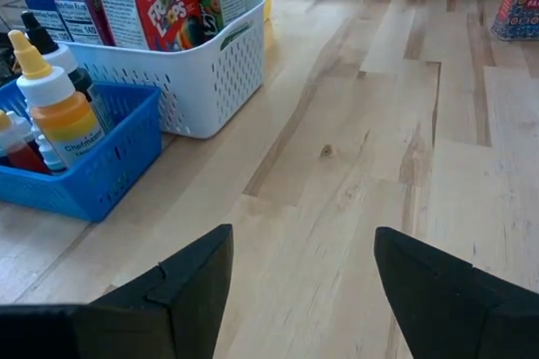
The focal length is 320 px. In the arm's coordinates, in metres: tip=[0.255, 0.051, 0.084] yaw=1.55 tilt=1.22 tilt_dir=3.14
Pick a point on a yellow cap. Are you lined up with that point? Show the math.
Yellow cap: at (36, 68)
Going straight down, the gripper lands at: (302, 347)
Error right in the picture ≈ -0.151 m
Error up in the picture ≈ 0.116 m
Picture right, in the arm's axes = (cos(yaw), sin(yaw)) = (cos(1.55), sin(1.55)) = (0.021, 1.000)
Picture up, in the arm's axes = (-sin(yaw), cos(yaw)) = (-1.000, 0.021)
Move = error right · picture right + error up · picture up = -0.151 · (0.021, 1.000) + 0.116 · (-1.000, 0.021) = (-0.119, -0.149) m
Goal = tip + move = (0.255, 0.051) + (-0.119, -0.149) = (0.136, -0.098) m
Length of the move = √((-0.119)² + (-0.149)²) = 0.191 m
Lined up (within 0.02 m)? 0.191 ≥ 0.02, so no
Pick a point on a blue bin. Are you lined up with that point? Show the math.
Blue bin: at (80, 193)
Going straight down, the gripper lands at: (302, 347)
Error right in the picture ≈ -0.138 m
Error up in the picture ≈ 0.081 m
Picture right, in the arm's axes = (cos(yaw), sin(yaw)) = (cos(1.55), sin(1.55)) = (0.021, 1.000)
Picture up, in the arm's axes = (-sin(yaw), cos(yaw)) = (-1.000, 0.021)
Move = error right · picture right + error up · picture up = -0.138 · (0.021, 1.000) + 0.081 · (-1.000, 0.021) = (-0.084, -0.136) m
Goal = tip + move = (0.255, 0.051) + (-0.084, -0.136) = (0.171, -0.085) m
Length of the move = √((-0.084)² + (-0.136)²) = 0.160 m
Lined up (within 0.02 m)? 0.160 ≥ 0.02, so no
